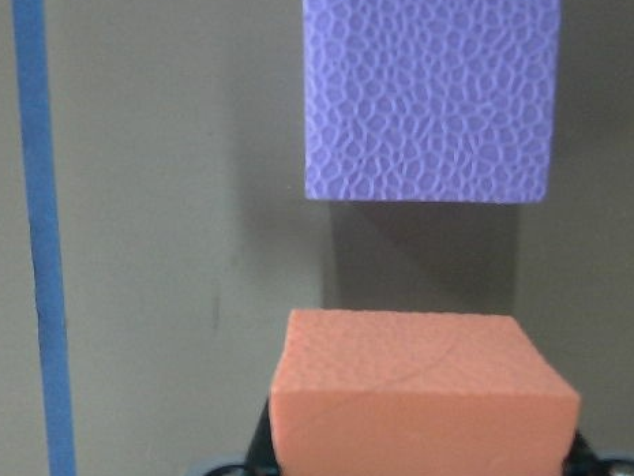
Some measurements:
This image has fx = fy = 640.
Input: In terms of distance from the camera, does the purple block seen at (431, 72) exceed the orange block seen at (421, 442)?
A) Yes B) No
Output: A
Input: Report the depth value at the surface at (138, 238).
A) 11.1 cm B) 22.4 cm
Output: B
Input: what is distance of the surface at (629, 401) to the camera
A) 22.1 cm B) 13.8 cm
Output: A
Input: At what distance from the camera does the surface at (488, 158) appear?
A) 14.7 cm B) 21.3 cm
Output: A
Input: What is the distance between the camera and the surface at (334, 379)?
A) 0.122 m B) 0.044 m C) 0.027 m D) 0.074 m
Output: A
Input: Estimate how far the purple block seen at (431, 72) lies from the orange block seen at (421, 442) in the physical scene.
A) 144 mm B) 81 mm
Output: B
